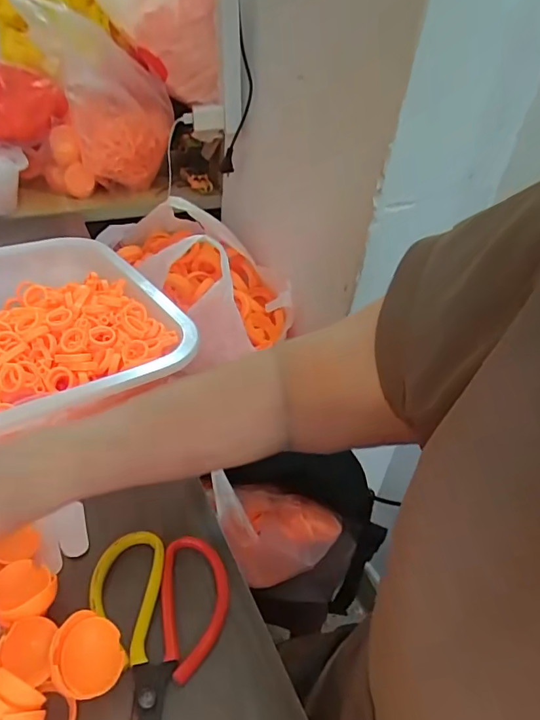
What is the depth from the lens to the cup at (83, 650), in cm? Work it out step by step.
Opposite edges: (86, 609), (86, 701)
Real size across the view ≈ 5.4 cm
Size in pixels = 701 - 609 = 92 px
Focal length ≈ 480 px
Distance from the camera = focal length * real size / size in pixels = 480 * 5.4 / 92 = 28.2 cm
